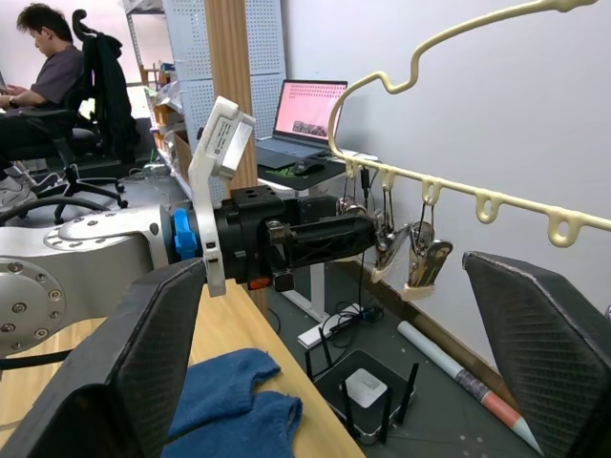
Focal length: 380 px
- Distance of the spot at 183,234 from the lens?
(A) 21.0 centimeters
(B) 10.2 centimeters
- A
- Distance of the spot at 507,310 from the lens?
(A) 16.6 centimeters
(B) 8.7 centimeters
(C) 4.6 centimeters
(D) 2.4 centimeters
- B
- Distance of the spot at 511,436 from the lens?
(A) 101.2 centimeters
(B) 58.4 centimeters
(C) 33.7 centimeters
- A
- Distance of the spot at 157,341 from the lens?
(A) 4.1 centimeters
(B) 7.2 centimeters
(C) 2.3 centimeters
- B
